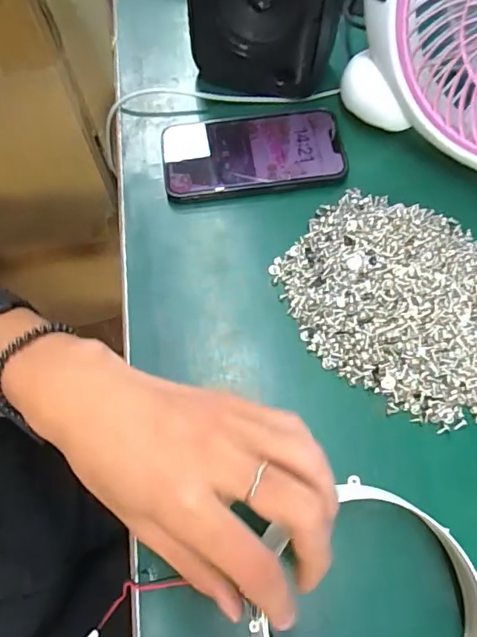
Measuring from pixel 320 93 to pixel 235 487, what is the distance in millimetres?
349

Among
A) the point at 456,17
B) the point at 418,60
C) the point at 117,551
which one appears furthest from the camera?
the point at 117,551

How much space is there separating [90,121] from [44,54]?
0.080 m

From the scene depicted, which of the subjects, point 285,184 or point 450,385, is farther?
point 285,184

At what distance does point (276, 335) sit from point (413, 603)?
7.27 inches

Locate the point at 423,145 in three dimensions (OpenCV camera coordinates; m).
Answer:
(0.153, -0.143, 0.407)

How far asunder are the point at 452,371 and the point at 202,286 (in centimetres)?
18.5

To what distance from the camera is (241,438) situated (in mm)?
230

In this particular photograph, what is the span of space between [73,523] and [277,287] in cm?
27.6

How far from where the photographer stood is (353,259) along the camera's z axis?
359 mm

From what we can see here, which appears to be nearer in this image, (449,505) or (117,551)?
(449,505)

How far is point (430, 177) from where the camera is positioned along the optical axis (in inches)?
16.45

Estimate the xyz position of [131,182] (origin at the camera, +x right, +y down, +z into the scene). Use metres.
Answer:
(-0.087, -0.110, 0.402)

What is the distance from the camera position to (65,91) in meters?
0.376

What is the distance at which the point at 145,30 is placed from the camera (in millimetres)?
463

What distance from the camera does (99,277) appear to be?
0.684 meters

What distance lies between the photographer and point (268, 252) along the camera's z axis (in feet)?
1.242

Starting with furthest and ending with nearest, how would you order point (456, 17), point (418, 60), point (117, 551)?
point (117, 551) → point (418, 60) → point (456, 17)

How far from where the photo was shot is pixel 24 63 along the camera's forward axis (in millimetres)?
347

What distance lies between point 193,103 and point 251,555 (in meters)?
0.361

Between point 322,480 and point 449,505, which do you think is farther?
point 449,505

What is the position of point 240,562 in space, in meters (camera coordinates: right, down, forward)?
(0.001, 0.103, 0.208)

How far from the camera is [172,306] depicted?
0.365m
